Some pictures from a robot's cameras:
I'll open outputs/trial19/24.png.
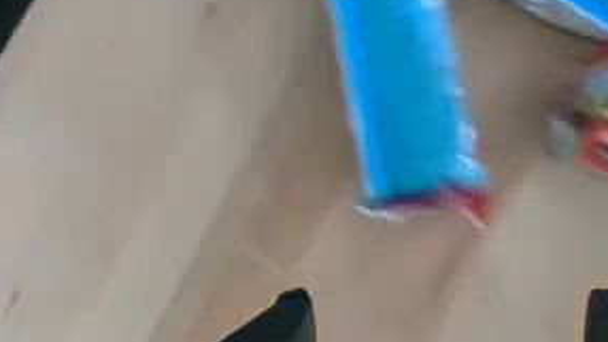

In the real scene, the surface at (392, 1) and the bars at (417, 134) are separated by 34 mm, point to point.
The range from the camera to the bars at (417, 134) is 175 mm.
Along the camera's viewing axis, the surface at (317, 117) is 194 mm out.
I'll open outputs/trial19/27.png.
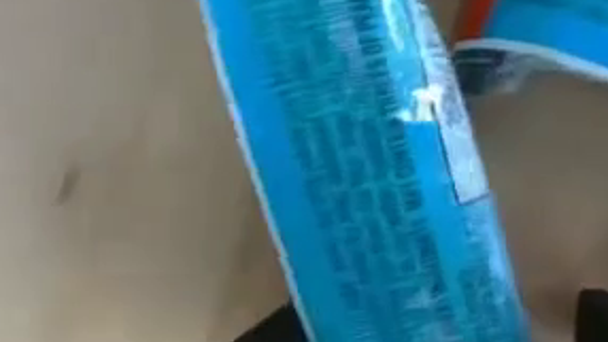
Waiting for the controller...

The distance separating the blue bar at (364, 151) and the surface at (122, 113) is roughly 42 mm.
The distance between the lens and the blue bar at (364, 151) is 80 mm.
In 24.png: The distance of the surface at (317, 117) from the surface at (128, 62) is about 53 mm.
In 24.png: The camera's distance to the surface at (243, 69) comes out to 197 mm.
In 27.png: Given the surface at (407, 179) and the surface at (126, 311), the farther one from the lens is the surface at (126, 311).
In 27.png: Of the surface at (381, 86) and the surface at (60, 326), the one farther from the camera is the surface at (60, 326).
